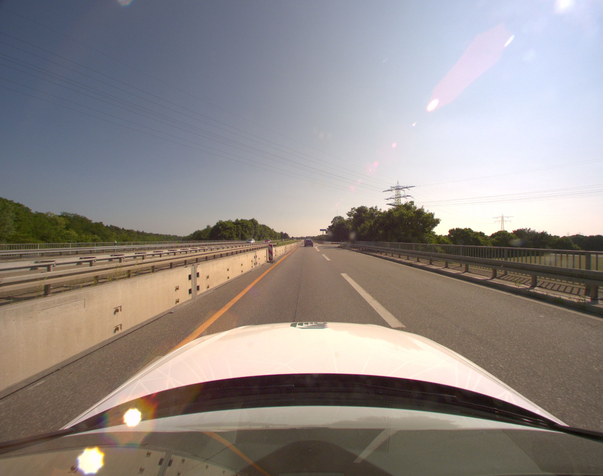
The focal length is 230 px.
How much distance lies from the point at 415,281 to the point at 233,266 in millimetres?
6536

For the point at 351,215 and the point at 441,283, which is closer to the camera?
the point at 441,283

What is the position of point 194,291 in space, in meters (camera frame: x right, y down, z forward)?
(-2.84, 1.38, 5.74)

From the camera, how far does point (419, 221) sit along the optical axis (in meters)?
25.4

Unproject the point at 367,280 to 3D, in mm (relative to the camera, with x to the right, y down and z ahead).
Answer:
(2177, 1537, 7963)

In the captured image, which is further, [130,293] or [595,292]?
[595,292]

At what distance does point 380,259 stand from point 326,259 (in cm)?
365

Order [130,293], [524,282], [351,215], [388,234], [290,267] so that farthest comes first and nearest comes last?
[351,215] → [388,234] → [290,267] → [524,282] → [130,293]

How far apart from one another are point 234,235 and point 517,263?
2845 inches

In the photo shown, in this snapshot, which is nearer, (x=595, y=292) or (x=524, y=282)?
(x=595, y=292)

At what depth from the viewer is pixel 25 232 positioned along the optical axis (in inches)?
2140

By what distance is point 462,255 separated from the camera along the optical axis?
10746 millimetres

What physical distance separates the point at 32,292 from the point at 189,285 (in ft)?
15.1

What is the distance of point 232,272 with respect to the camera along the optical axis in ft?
27.3

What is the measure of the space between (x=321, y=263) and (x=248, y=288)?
726 centimetres

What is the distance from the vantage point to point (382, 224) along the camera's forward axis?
94.1 ft

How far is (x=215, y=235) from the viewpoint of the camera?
249ft

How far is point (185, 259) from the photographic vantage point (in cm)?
1194

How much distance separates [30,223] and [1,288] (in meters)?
88.1

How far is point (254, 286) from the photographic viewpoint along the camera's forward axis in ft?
23.7

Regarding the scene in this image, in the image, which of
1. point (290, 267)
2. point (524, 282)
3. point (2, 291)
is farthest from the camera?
point (290, 267)

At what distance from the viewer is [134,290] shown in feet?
12.6

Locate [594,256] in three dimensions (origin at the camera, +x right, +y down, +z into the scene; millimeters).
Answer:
(7396, 494, 5772)
